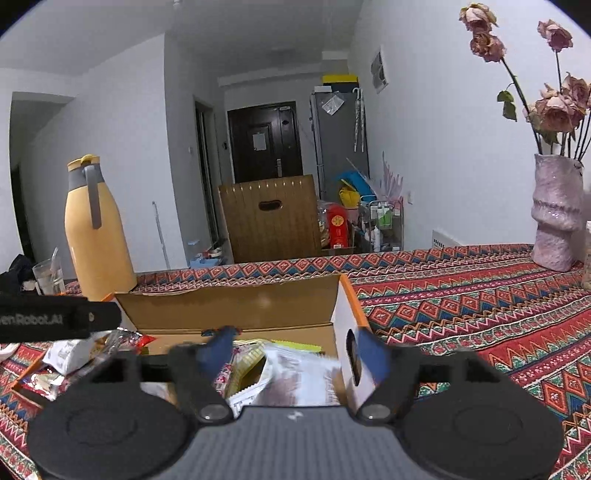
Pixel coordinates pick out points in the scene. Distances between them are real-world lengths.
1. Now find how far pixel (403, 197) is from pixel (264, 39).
2767 mm
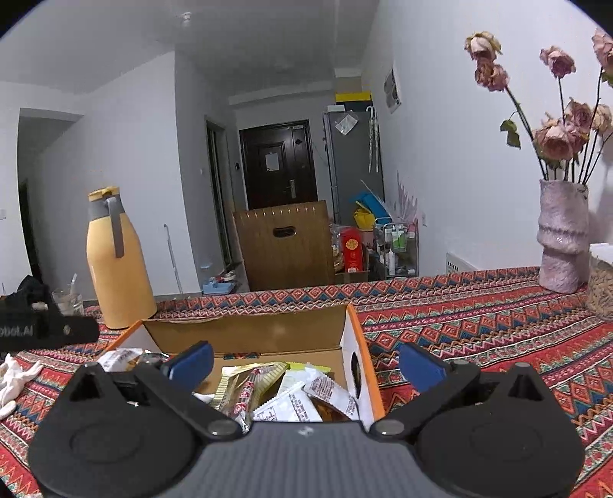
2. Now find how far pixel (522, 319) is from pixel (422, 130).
1521 mm
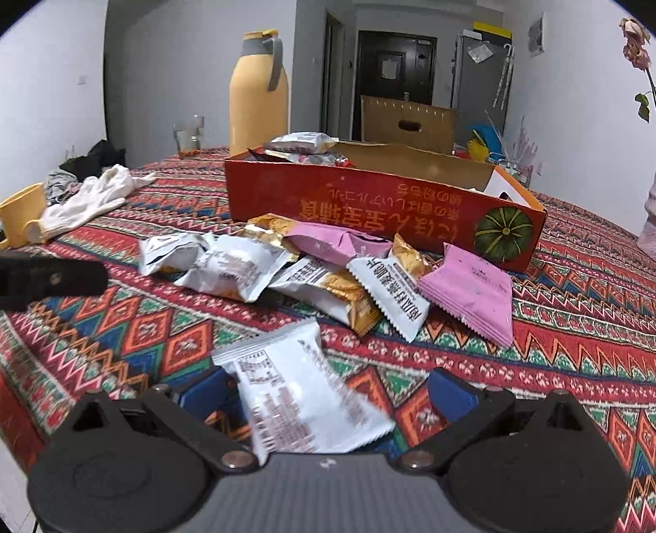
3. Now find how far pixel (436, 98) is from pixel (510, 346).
4884 mm
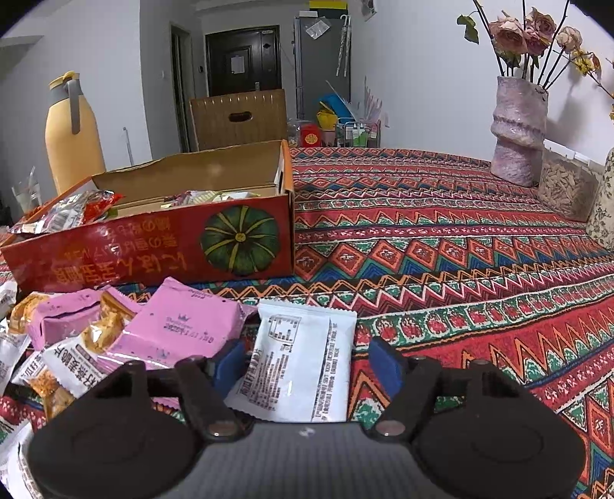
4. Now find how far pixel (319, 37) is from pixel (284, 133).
2095 mm
